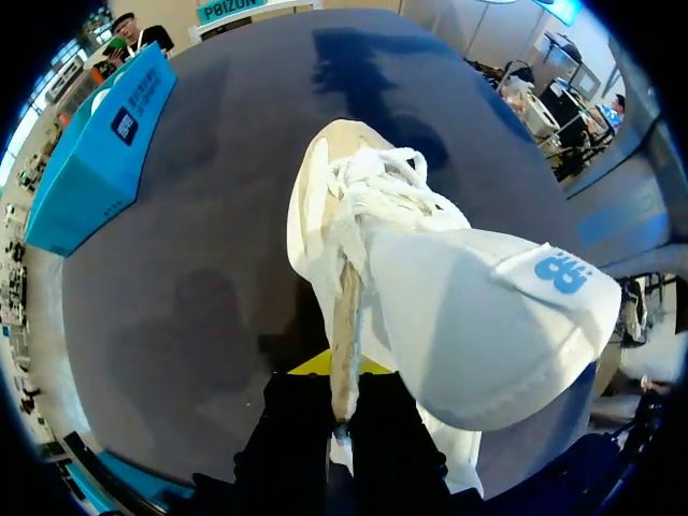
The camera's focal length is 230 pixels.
**Question:** For this photo, is pixel (213, 92) or pixel (190, 330) closer to the camera?
[a] pixel (190, 330)
[b] pixel (213, 92)
**Answer:** a

**Question:** Is pixel (519, 167) further away from the camera than pixel (188, 403)?
[a] Yes
[b] No
**Answer:** a

**Question:** What's the camera depth reading for pixel (393, 92)?
[a] 14.7 cm
[b] 24.9 cm
[c] 5.2 cm
[d] 8.7 cm
**Answer:** b

**Question:** Please determine whether pixel (481, 162) is closer to the camera than pixel (256, 417).
[a] No
[b] Yes
**Answer:** a

